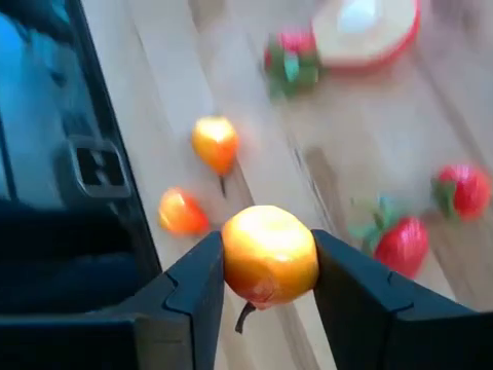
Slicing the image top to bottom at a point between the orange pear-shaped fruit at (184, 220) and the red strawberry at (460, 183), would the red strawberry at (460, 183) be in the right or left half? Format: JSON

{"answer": "right"}

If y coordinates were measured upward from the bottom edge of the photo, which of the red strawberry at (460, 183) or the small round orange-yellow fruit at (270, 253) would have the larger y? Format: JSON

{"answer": "the red strawberry"}

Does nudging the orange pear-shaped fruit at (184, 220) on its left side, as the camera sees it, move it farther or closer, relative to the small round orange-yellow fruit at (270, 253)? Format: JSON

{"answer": "closer"}

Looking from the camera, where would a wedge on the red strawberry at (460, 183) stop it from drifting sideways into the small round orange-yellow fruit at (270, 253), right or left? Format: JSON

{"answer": "left"}

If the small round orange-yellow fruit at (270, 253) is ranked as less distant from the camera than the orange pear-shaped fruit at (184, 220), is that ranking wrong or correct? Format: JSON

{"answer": "correct"}

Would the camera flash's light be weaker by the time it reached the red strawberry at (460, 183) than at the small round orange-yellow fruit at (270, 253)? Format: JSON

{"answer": "yes"}

